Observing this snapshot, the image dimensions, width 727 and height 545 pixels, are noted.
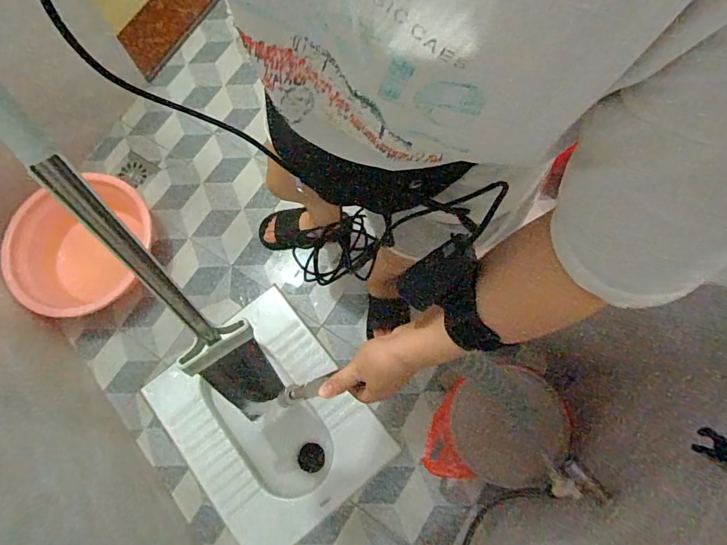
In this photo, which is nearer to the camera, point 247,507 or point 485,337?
point 485,337

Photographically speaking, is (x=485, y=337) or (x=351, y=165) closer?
(x=485, y=337)

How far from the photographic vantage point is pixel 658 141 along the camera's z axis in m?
0.194

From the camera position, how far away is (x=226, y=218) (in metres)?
1.253

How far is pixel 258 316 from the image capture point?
3.817 ft

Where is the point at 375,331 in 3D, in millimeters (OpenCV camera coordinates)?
(29, 145, 1140)

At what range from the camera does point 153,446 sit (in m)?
1.112

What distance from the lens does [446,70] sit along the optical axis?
0.654 feet

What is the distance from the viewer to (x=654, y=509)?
2.024 ft

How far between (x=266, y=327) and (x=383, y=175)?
2.593 ft

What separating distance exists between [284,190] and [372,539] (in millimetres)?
810

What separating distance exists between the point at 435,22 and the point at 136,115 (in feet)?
4.602

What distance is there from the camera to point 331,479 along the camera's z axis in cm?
109.0

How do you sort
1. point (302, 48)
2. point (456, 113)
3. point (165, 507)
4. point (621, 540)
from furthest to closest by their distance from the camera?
point (165, 507) → point (621, 540) → point (302, 48) → point (456, 113)

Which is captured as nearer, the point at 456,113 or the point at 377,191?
the point at 456,113

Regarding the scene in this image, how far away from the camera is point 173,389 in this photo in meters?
1.140

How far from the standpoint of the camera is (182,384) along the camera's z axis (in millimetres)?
1150

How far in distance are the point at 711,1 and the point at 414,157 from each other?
0.181 m

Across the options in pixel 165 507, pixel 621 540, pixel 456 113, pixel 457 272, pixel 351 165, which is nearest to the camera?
pixel 456 113

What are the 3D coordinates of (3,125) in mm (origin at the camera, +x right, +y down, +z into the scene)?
(-276, -113, 334)

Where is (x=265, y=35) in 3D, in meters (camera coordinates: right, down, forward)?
(-0.061, -0.146, 0.273)

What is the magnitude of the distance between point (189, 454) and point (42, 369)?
1.251 ft

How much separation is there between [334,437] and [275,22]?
1007 mm
